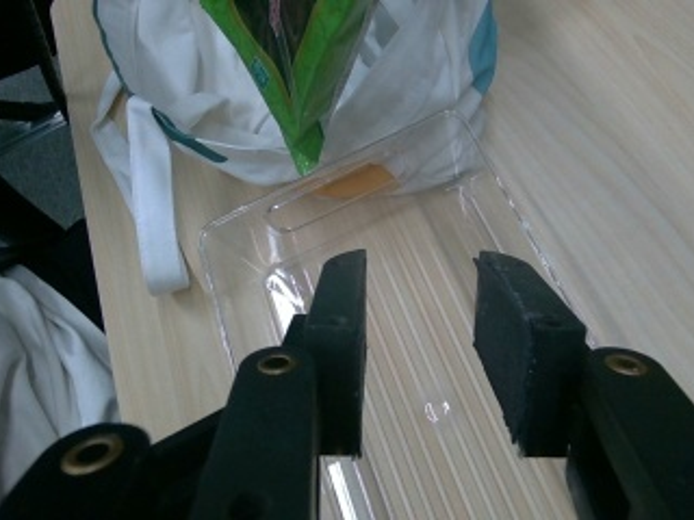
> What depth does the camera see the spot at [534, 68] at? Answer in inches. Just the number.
12.7
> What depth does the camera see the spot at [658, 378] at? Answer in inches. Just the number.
2.5
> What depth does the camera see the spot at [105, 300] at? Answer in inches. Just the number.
14.4
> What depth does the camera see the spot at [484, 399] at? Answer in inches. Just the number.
10.3
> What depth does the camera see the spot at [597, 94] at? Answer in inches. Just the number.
11.9
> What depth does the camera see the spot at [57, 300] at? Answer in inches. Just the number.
17.3
